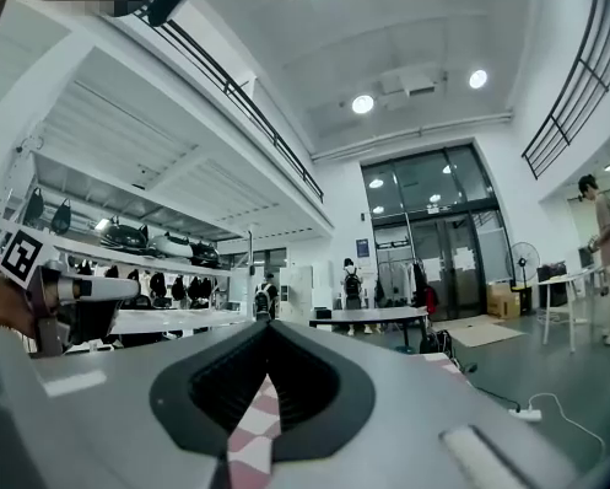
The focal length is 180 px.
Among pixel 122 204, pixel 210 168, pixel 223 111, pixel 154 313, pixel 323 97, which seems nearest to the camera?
pixel 122 204

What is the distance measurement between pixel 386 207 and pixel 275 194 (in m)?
3.423

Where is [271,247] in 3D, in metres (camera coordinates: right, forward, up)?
(-1.010, 5.623, -0.099)

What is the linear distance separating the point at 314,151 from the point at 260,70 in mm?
2851

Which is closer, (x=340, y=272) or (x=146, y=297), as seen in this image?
(x=146, y=297)

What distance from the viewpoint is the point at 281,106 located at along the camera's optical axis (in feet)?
11.760

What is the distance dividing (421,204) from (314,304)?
3707 mm

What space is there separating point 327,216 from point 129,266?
3878mm

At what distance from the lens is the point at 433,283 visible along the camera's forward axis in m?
4.073

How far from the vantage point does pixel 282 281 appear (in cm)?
475.5

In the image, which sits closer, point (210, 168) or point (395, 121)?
point (210, 168)

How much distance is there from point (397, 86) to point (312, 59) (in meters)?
2.105

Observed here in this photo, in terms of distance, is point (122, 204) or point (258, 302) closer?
point (122, 204)

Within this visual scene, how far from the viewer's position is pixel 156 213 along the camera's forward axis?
117.8 centimetres

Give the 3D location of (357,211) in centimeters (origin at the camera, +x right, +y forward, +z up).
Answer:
(140.9, 487.8, 84.6)

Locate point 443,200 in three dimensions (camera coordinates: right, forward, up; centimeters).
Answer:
(363.6, 431.6, 105.2)

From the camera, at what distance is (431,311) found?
11.736 ft

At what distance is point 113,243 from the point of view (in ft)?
2.431

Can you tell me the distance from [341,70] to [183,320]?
5.483m

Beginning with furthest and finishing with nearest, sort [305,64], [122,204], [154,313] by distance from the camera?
[305,64] > [154,313] > [122,204]

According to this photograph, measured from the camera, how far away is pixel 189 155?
180.9cm

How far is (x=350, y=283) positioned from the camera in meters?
3.797

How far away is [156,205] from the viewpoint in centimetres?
104.2
